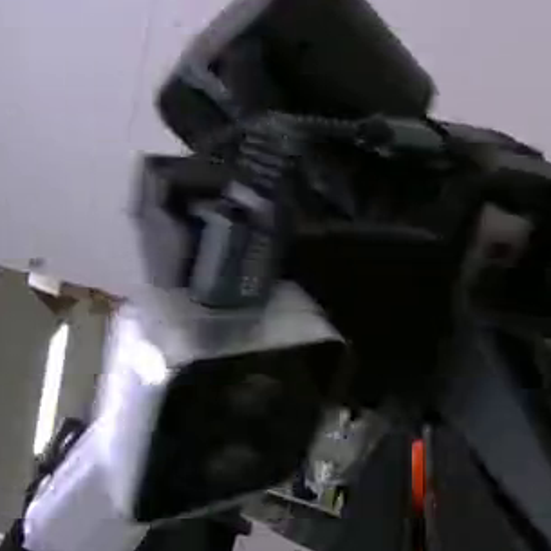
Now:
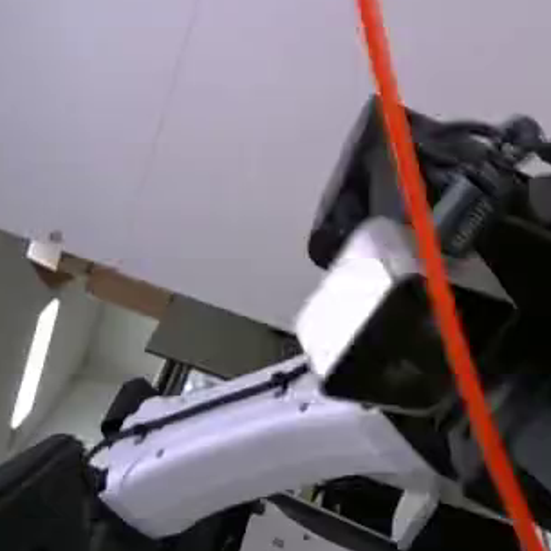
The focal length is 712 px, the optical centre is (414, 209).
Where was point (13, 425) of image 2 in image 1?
[36, 452]
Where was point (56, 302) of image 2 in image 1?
[65, 327]
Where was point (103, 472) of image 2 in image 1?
on the gripper
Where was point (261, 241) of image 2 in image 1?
hidden
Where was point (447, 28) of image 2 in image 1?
[412, 10]
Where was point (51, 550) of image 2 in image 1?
on the gripper
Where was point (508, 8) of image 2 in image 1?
out of view
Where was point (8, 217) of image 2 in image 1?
out of view
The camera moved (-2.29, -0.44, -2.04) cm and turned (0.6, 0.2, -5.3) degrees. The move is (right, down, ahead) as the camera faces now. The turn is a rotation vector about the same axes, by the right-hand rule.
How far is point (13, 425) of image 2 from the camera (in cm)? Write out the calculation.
In image 1: (36, 452)
Lens distortion: small
Without the rotation = (36, 452) rotated by (-0.6, -0.2, 5.3) degrees = (10, 424)
Disparity in x = 10 − 13 = -3 px, too small to triangulate
Depth by eye ≈ 398.3 cm
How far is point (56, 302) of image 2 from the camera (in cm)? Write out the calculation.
In image 1: (65, 327)
Lens distortion: small
Without the rotation = (65, 327) rotated by (-0.6, -0.2, 5.3) degrees = (52, 302)
Disparity in x = 52 − 56 = -4 px, too small to triangulate
Depth by eye ≈ 378.2 cm
